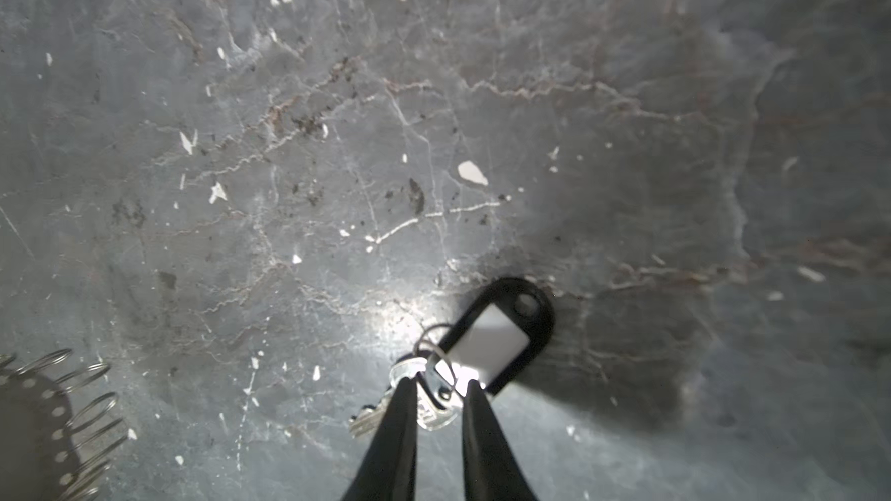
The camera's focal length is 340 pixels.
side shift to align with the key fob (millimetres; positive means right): 17
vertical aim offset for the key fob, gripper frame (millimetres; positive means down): -12
